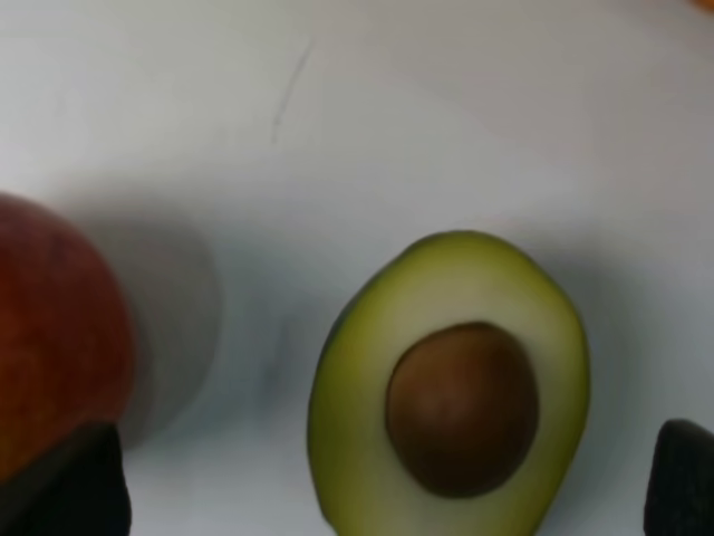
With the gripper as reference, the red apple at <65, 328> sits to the left.
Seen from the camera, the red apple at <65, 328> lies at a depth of 140 mm.
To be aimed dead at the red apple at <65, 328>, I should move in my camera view up.
